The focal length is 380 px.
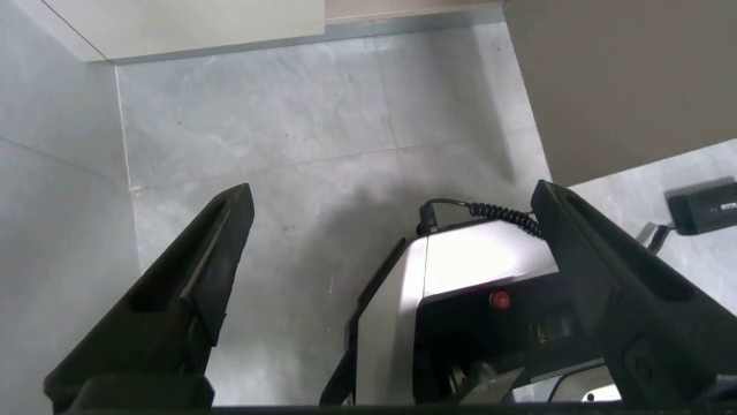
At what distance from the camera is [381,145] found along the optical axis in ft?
2.746

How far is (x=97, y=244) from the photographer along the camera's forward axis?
631 millimetres

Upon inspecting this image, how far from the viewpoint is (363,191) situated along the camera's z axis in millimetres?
819

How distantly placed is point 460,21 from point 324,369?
817mm

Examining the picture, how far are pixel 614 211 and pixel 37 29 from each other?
45.14 inches

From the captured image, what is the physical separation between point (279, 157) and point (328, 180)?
0.386 feet

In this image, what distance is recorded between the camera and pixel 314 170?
2.674 feet

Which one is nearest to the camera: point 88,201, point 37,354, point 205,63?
point 37,354

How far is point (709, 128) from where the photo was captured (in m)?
0.488

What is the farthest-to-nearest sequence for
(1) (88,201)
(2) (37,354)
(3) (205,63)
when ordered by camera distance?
(3) (205,63) → (1) (88,201) → (2) (37,354)

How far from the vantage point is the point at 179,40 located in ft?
2.142

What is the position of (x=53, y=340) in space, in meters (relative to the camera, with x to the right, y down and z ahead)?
(-0.422, 0.173, 0.498)

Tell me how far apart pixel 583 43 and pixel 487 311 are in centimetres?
47.4

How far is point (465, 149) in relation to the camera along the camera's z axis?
85.6cm

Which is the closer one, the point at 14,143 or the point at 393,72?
the point at 14,143

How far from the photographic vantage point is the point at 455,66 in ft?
2.884

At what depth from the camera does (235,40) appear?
27.28 inches

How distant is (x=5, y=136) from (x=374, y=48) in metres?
0.679

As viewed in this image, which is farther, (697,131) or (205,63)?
(205,63)

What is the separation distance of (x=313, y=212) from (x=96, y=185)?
0.396m

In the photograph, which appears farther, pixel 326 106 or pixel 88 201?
pixel 326 106

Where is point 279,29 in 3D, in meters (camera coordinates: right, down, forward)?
(-0.163, -0.337, 0.690)

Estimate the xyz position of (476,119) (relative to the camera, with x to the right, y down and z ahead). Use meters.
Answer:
(0.251, -0.214, 0.867)
